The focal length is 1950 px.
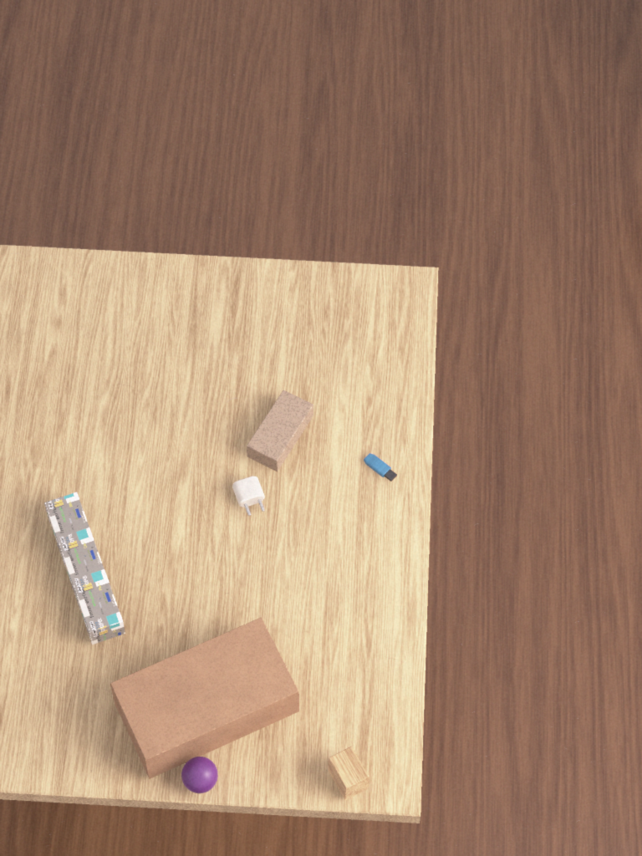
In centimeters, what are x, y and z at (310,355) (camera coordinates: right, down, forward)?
(-1.4, -9.8, 264.9)

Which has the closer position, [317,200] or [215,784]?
[215,784]

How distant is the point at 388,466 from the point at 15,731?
58.8 cm

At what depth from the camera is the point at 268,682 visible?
234.3cm

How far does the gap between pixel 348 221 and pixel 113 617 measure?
53.81 inches

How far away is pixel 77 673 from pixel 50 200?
4.633 ft

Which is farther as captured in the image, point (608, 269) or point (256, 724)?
point (608, 269)

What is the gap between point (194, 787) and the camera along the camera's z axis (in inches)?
91.18

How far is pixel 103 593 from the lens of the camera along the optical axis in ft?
7.973

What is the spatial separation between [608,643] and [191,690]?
3.466 feet

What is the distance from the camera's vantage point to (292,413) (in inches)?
101.13

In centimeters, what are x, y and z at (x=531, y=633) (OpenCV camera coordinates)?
(34.5, 33.7, 319.6)

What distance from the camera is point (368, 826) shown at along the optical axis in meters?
3.034

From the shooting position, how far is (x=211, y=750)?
2.369 meters

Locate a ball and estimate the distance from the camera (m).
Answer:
(199, 775), 2.312 m

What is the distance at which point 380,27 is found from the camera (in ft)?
12.549

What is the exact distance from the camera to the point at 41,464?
2.564 meters

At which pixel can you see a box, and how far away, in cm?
[280, 430], 255.6 cm

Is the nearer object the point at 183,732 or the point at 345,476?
the point at 183,732
